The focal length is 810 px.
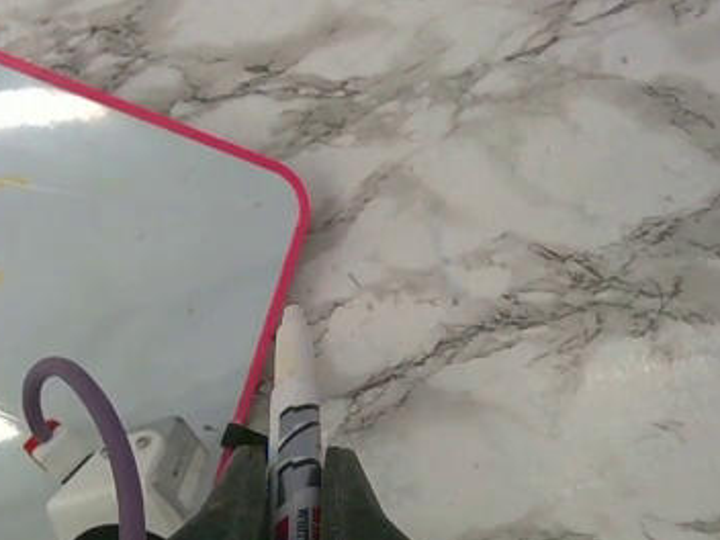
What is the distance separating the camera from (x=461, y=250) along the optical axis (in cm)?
44.2

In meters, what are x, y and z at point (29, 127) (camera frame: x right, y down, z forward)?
(-0.159, -0.068, 0.391)

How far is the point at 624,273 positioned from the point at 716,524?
0.438ft

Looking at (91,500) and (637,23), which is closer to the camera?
(91,500)

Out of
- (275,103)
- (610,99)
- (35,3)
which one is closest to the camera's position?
(610,99)

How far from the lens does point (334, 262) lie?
454mm

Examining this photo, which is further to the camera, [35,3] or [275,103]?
[35,3]

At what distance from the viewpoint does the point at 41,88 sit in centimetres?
39.4

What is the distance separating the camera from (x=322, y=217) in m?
0.462

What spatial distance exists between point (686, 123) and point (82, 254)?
0.317 meters

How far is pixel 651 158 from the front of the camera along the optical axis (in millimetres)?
434

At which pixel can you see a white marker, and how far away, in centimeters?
(287, 403), 15.3 centimeters

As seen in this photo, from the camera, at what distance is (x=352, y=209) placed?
18.08 inches

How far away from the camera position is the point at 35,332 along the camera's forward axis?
0.384m

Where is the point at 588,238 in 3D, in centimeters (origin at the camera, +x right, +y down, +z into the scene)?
(12.0, -1.6, 43.1)

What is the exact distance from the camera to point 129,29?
516mm

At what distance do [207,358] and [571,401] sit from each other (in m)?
0.189

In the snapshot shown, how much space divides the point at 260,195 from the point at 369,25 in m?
0.131
